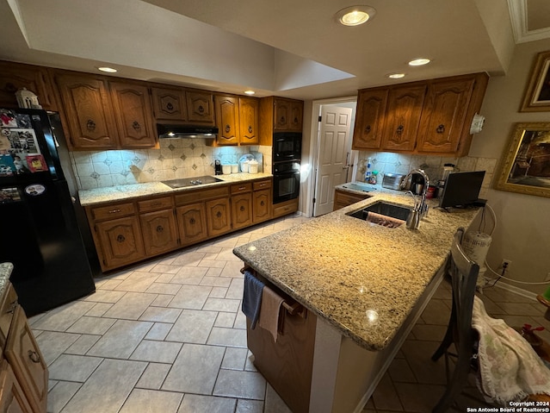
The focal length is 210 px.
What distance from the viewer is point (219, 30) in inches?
90.3

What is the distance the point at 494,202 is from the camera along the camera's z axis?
89.0 inches

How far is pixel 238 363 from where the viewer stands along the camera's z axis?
1.52 m

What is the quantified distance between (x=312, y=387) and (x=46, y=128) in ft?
8.10

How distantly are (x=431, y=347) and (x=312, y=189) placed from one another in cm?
275

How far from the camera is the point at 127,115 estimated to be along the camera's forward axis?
7.67ft

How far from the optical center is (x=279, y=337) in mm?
1177

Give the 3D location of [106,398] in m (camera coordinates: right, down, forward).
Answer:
(-1.03, 1.17, 1.31)

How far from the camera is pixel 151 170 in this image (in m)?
2.90

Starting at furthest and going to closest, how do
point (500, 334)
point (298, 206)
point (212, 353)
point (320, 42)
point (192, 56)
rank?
1. point (298, 206)
2. point (192, 56)
3. point (212, 353)
4. point (320, 42)
5. point (500, 334)

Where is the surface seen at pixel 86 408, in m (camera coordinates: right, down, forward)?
(-1.11, 1.18, 1.26)

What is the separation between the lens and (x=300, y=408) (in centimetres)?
117

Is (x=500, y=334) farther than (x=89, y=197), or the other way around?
(x=89, y=197)

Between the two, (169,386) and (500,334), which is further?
(169,386)

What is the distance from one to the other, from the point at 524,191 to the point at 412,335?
1.78m

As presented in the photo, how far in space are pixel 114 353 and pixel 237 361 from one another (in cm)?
92

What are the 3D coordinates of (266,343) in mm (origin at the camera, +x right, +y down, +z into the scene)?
(-53, 836, 1308)

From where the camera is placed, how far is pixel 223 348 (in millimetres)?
1622

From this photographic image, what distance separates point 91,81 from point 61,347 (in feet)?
7.64

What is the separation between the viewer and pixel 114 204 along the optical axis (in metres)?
2.23

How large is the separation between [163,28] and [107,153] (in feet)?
5.02

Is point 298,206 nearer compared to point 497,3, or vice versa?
point 497,3

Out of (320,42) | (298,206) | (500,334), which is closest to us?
(500,334)
